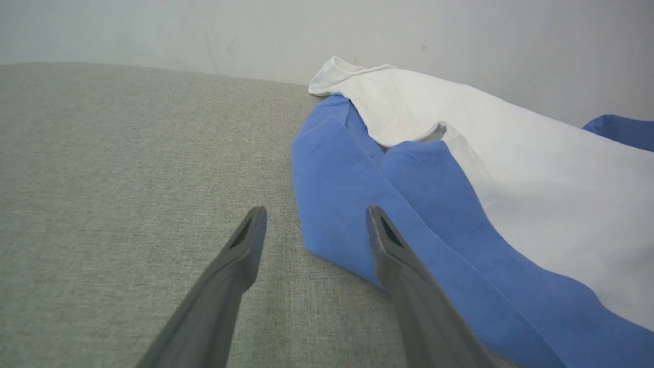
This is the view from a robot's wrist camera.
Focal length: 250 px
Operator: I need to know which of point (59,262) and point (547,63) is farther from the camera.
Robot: Point (547,63).
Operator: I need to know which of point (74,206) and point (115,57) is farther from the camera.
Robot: Point (115,57).
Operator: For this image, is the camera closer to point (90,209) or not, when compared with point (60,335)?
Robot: Nope.
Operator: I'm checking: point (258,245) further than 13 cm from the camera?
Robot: Nope.
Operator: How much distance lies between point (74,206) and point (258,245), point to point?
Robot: 13.0 cm.
